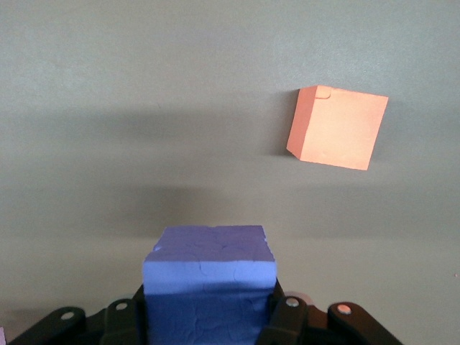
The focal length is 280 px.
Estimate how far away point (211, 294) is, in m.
0.120
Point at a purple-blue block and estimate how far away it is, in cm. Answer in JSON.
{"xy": [210, 277], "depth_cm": 12.0}
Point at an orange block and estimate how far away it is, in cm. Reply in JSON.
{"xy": [336, 123], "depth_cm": 22.6}
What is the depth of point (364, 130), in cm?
22.6
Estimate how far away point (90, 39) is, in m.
0.269
